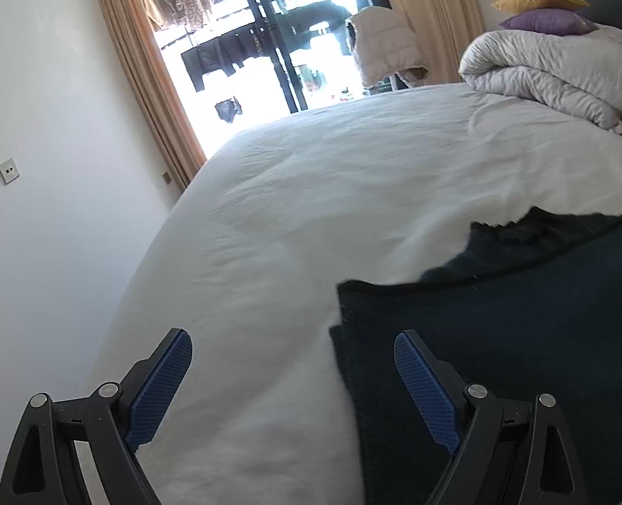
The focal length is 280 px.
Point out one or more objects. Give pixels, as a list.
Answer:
- white wall [29,145]

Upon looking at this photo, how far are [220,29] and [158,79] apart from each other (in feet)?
3.33

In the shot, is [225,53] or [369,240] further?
[225,53]

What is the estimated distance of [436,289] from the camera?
0.23 meters

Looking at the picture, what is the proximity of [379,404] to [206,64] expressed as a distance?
2.85m

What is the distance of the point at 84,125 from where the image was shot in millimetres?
1056

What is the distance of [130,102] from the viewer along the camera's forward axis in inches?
59.06

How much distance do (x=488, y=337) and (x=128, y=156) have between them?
1.96 meters

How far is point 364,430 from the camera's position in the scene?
0.15m

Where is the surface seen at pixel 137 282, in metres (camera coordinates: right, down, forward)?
(-0.256, 0.044, 0.358)

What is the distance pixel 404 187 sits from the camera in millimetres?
421

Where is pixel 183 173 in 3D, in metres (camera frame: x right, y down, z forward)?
(-0.942, -0.598, 1.892)

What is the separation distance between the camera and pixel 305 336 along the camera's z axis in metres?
0.23

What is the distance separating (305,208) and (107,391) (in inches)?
15.13

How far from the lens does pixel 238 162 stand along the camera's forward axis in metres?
0.76

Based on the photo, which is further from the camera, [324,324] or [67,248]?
[67,248]

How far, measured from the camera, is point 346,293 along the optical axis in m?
0.26
